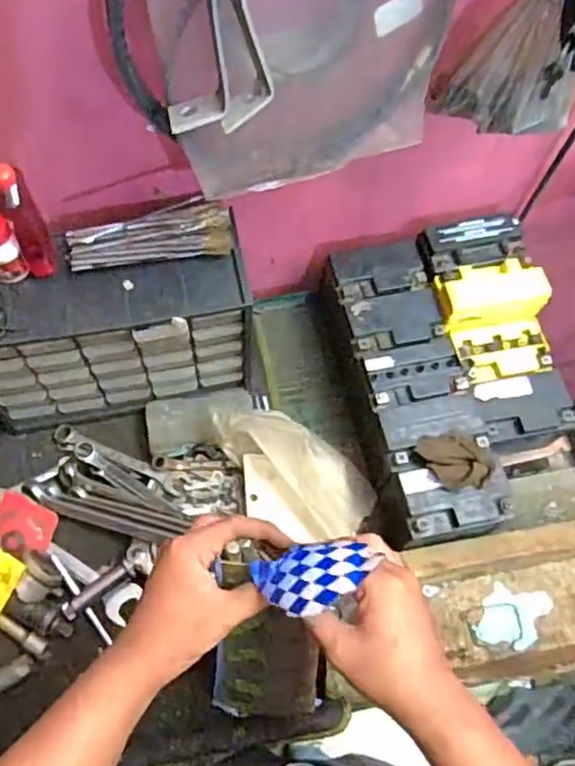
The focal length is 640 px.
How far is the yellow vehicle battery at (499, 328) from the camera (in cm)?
73.6
